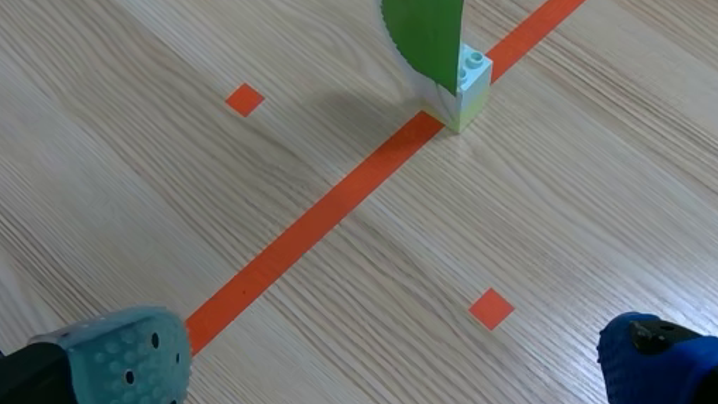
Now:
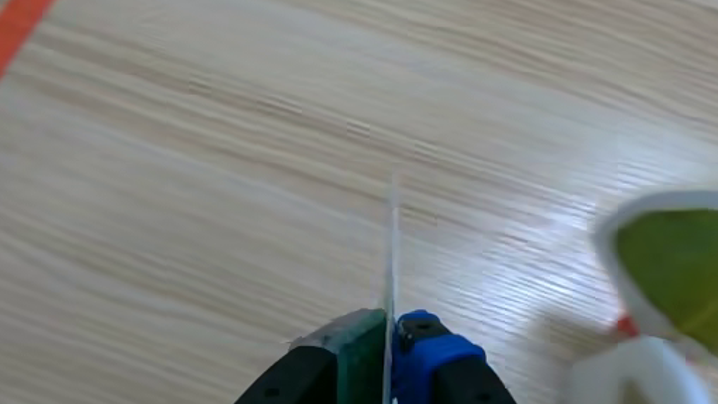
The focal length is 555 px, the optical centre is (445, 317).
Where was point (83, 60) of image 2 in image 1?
[572, 62]
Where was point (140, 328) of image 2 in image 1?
[577, 239]
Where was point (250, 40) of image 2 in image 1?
[682, 83]
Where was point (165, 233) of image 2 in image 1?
[604, 187]
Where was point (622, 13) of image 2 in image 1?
out of view
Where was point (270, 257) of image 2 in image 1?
[668, 225]
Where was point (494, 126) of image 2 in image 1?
out of view
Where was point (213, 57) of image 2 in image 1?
[655, 87]
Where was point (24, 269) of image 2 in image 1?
[513, 178]
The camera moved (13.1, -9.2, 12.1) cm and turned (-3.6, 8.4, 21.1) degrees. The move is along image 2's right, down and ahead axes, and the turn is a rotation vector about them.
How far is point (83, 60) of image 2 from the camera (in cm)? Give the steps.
Match in image 1: (572, 62)
Lens distortion: too large to triangulate
Depth ~ 25.9 cm
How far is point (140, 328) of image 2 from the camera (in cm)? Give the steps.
Match in image 1: (577, 239)
Lens distortion: small
With the camera's turn undone = (577, 239) rotated by (3.6, -8.4, -21.1) degrees = (454, 178)
Parallax in x = 454 - 140 = 314 px
Pixels from centre = 454 - 445 = 9 px
Depth = (focal length * move right - pixels from centre * move ahead) / parallax = (555 * 13.1 - 9 * 12.1) / 314 = (7270.5 - 108.9) / 314 = 7161.6 / 314 = 22.8 cm
